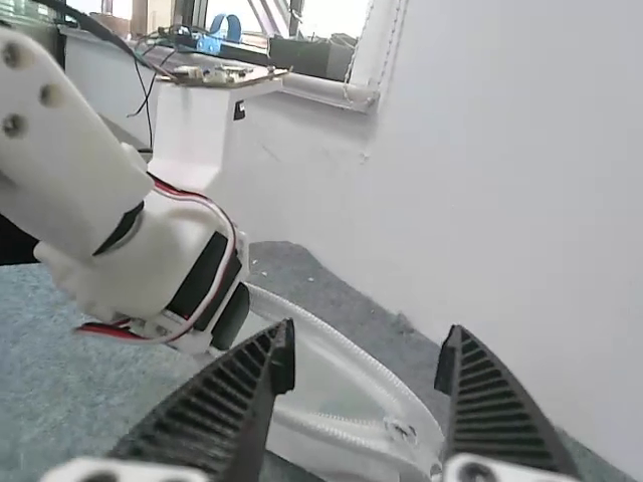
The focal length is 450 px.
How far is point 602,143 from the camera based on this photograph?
411mm

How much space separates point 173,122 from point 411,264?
417 millimetres

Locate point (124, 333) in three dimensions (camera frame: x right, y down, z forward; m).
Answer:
(-0.080, 0.036, 0.176)

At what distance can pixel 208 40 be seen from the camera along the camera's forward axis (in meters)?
0.99

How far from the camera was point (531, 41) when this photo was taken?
455 mm

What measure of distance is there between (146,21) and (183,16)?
0.364 ft

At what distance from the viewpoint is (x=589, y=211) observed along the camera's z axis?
1.383ft

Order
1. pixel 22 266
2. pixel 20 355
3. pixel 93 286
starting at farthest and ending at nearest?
1. pixel 22 266
2. pixel 20 355
3. pixel 93 286

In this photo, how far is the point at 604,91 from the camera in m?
0.41

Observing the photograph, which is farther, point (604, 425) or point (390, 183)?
point (390, 183)

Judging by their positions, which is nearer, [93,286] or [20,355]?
[93,286]

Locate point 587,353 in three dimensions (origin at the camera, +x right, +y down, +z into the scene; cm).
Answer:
(24.0, 10.6, 42.7)

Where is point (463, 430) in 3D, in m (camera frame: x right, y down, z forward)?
(0.025, 0.035, 0.084)

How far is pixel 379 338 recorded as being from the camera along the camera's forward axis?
1.764 feet

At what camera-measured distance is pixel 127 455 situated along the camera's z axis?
7.6cm

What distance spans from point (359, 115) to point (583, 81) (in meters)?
0.29

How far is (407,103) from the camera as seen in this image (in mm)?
574

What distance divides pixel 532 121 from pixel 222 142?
0.37m

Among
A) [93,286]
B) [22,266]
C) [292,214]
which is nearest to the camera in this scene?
[93,286]

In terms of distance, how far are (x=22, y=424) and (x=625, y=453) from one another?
49.8 cm

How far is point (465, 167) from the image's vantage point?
515mm

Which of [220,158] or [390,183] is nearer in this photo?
[220,158]

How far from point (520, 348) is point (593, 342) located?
0.234ft
